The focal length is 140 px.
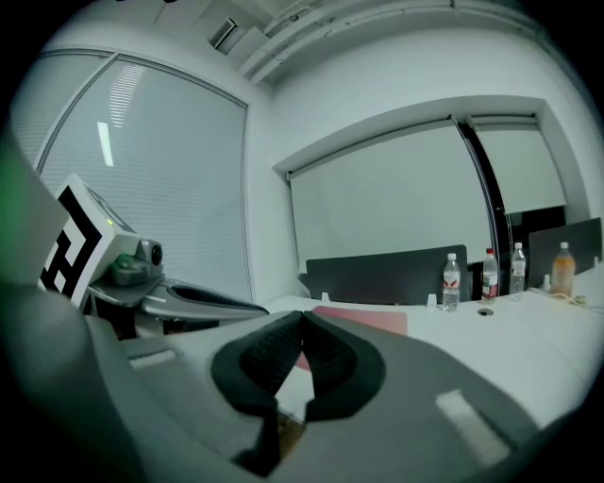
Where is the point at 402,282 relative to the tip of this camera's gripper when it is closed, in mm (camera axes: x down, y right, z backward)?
(129, 457, -447)

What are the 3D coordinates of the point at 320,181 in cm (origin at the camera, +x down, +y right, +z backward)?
(-45.3, 13.1, -100.7)

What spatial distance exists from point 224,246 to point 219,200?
0.275 meters

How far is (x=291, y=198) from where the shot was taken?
48.04 inches

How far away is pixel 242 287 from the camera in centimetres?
79.8

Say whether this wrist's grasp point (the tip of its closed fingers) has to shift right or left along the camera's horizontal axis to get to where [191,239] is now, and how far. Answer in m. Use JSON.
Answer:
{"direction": "left", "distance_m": 0.556}

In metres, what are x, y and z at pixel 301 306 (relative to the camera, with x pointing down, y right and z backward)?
(0.368, -0.007, -0.778)

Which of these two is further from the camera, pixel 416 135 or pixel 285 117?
pixel 285 117

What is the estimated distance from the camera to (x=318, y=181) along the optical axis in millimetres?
1016

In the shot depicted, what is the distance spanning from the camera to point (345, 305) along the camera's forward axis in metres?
0.708

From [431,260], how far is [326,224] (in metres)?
0.671

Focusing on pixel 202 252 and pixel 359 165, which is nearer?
pixel 202 252

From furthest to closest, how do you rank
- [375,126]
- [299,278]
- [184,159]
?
[299,278], [375,126], [184,159]

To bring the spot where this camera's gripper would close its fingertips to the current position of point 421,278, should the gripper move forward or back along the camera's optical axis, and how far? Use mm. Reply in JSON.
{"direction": "forward", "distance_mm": 397}

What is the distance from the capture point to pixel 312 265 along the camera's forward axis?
2.751 ft

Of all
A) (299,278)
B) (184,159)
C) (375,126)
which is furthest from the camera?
(299,278)

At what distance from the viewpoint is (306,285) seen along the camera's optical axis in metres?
1.241

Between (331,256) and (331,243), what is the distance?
3.35 inches

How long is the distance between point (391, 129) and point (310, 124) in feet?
1.873

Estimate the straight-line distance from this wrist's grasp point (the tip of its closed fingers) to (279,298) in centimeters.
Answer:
92.6

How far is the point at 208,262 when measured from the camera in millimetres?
666

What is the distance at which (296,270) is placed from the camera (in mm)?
1169

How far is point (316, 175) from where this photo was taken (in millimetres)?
1023

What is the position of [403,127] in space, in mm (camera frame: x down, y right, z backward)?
(-732, 642, -647)

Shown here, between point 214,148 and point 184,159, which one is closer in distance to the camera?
point 184,159

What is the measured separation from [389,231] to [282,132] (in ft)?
3.753

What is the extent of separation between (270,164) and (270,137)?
1.023ft
